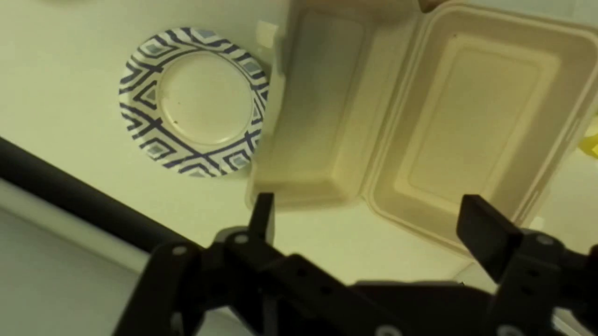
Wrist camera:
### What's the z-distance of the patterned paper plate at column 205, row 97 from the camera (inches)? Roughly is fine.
Roughly 14 inches from the viewpoint.

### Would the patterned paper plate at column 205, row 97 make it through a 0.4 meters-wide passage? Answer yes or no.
yes

